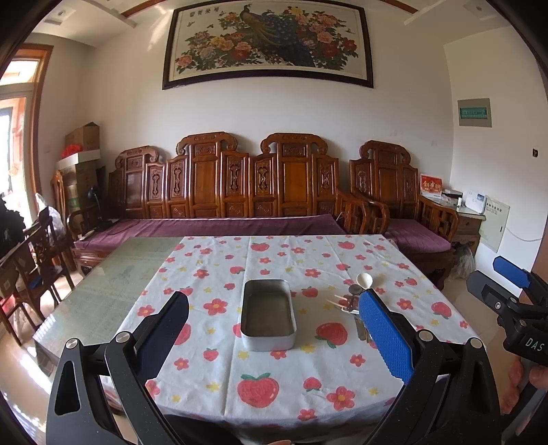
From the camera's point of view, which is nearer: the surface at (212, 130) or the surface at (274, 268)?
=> the surface at (274, 268)
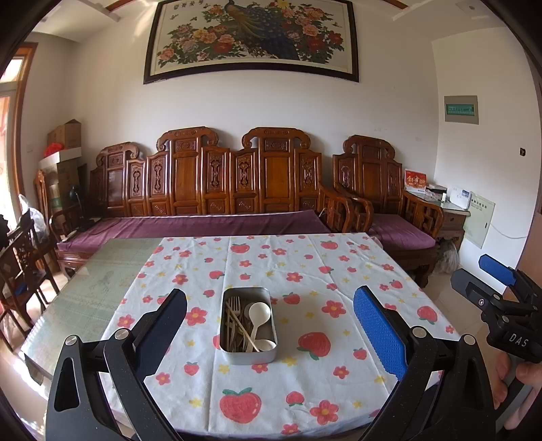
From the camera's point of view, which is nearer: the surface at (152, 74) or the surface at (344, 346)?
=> the surface at (344, 346)
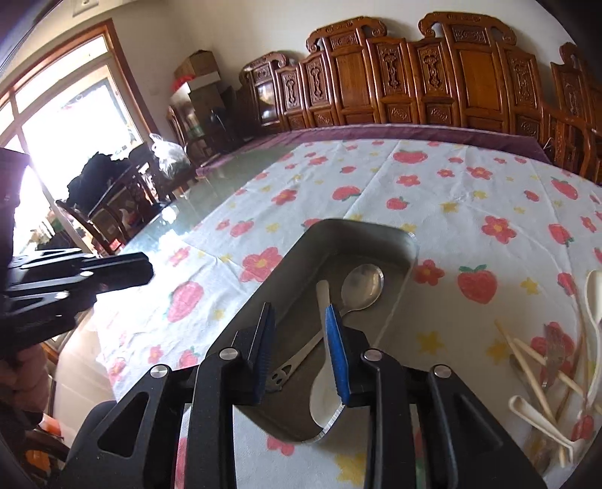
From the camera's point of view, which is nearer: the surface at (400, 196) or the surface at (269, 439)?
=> the surface at (269, 439)
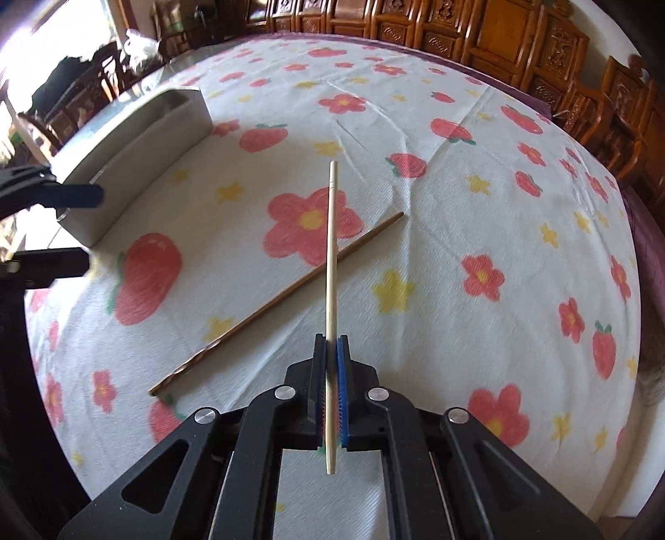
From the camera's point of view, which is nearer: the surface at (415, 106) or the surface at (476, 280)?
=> the surface at (476, 280)
